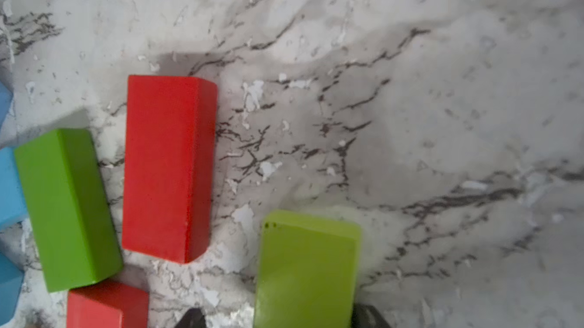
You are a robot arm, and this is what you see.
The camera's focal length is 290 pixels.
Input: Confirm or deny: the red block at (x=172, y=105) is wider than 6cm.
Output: No
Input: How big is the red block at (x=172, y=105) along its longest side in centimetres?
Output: 5.9cm
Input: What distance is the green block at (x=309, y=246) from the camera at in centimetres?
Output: 8.3cm
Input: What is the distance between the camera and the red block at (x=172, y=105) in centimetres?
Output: 10.0cm
